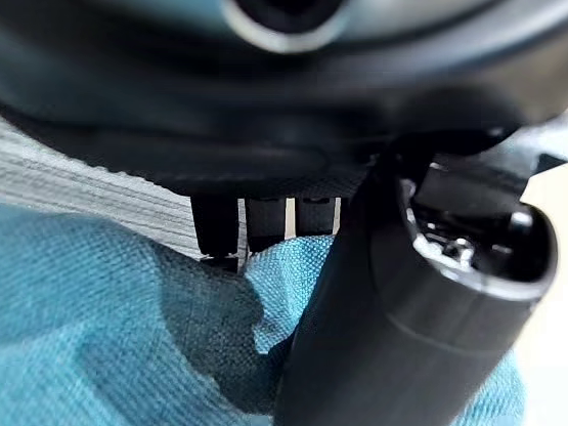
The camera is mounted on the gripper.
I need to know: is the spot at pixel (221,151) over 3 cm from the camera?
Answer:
yes
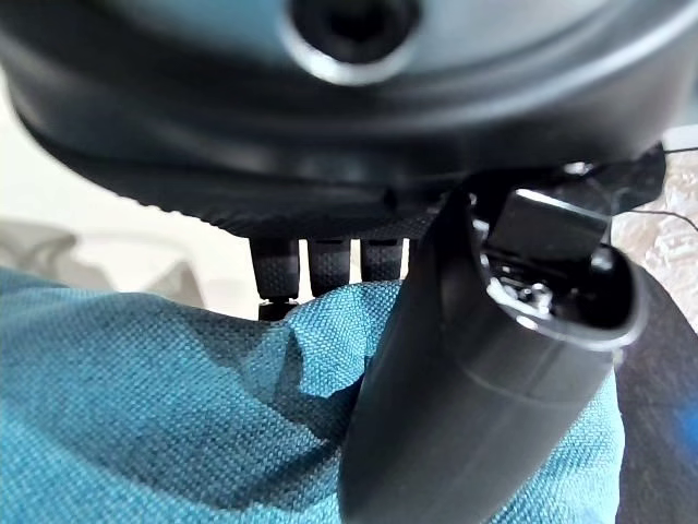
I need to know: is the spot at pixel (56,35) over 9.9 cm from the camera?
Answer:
no
